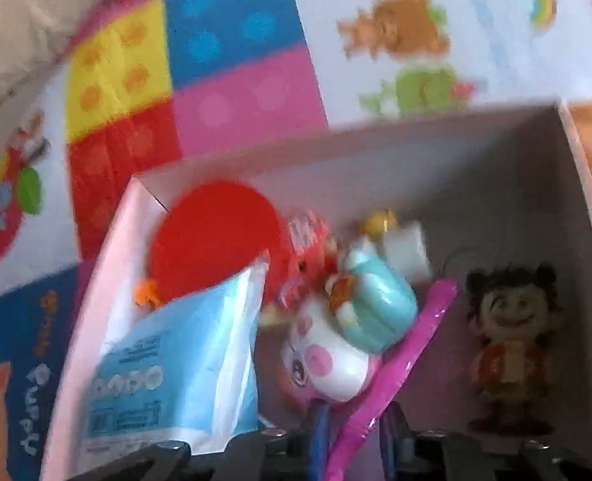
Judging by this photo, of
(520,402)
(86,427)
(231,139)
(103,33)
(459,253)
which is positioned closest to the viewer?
(520,402)

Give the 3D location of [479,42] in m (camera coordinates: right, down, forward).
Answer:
(0.111, -0.129, 0.264)

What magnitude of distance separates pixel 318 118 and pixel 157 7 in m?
0.174

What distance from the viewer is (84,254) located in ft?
1.061

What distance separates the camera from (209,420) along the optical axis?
14.0 cm

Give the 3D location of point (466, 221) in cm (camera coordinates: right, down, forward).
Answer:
(7.2, -0.9, 19.2)

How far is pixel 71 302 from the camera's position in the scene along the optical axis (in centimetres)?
30.5

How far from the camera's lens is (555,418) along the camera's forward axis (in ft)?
0.421

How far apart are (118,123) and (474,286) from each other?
10.76 inches

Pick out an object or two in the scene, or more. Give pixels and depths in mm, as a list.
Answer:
- blue-and-white packet (182, 359): 157 mm
- teal toy (377, 302): 157 mm
- pink pig toy (327, 362): 151 mm
- open pinkish cardboard box (472, 157): 177 mm
- dark-haired figurine (510, 353): 144 mm
- slanted pink plastic handle (409, 340): 157 mm

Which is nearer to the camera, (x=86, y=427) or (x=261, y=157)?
(x=86, y=427)

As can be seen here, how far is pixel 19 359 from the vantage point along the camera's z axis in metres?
0.301

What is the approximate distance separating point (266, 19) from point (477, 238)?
217 millimetres

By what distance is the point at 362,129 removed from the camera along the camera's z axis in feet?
0.592

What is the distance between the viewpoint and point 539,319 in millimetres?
143

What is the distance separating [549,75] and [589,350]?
195 millimetres

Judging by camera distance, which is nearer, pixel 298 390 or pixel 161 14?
pixel 298 390

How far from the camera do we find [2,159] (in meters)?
0.384
